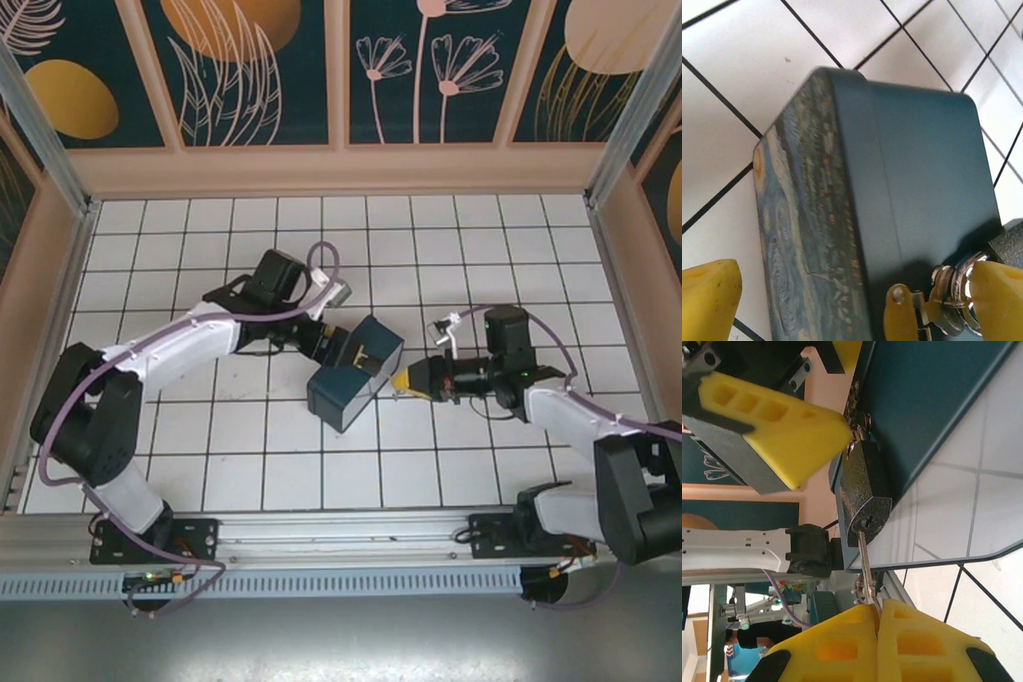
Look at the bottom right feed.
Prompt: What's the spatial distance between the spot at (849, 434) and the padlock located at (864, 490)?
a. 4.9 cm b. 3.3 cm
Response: b

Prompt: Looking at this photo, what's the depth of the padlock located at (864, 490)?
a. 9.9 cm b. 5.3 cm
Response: a

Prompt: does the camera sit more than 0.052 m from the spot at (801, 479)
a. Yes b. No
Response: a

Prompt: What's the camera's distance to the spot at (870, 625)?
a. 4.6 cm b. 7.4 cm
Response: b

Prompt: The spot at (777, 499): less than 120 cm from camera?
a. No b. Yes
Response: b

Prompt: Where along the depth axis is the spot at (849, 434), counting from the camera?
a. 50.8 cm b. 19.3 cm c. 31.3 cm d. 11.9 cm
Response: d

